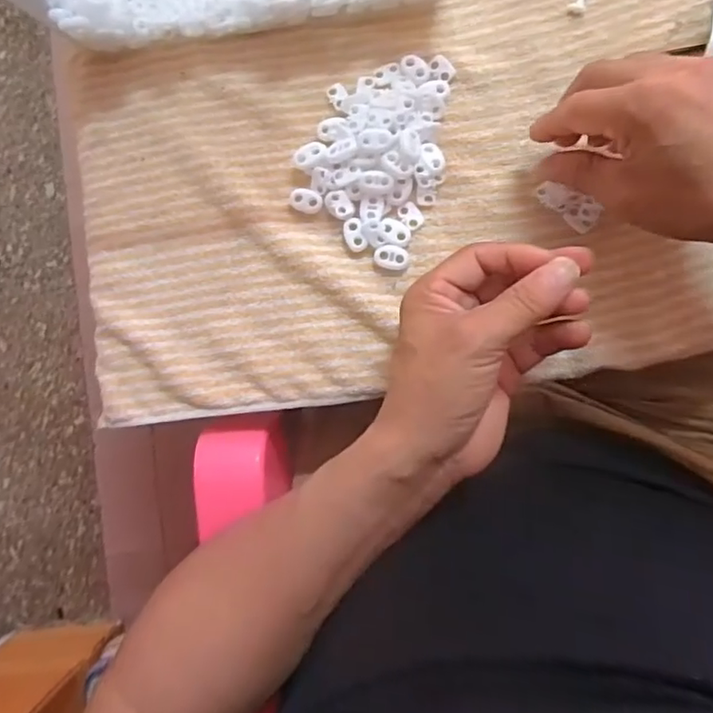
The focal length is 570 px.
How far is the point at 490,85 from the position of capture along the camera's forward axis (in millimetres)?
364

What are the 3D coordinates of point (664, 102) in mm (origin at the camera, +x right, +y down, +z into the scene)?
(138, -116, 259)

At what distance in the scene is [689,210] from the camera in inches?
10.85

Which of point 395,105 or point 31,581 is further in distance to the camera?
point 31,581

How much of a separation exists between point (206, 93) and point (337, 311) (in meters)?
0.179

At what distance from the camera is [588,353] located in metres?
0.355

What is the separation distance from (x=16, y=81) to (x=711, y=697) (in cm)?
117.5

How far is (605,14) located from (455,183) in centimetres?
14.8

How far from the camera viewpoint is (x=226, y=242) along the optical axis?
37.3 centimetres

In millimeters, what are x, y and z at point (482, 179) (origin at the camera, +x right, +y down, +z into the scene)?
(80, -116, 365)

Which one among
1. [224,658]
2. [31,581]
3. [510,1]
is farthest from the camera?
[31,581]

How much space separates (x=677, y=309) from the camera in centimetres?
36.1

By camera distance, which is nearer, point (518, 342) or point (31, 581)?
point (518, 342)

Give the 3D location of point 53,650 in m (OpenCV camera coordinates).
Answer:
(-0.439, 0.417, 0.845)

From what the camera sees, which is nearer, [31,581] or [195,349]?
[195,349]

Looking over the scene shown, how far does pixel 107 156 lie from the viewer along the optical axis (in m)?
0.370

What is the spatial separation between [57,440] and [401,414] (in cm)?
77.9

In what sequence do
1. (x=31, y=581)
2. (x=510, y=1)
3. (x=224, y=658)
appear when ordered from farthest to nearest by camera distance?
(x=31, y=581), (x=510, y=1), (x=224, y=658)

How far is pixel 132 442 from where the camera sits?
90.5cm

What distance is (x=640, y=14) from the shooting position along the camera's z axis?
1.188 feet

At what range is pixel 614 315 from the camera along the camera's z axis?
35.7cm

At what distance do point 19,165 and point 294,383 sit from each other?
85.9 centimetres

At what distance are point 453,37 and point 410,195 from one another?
0.112 m
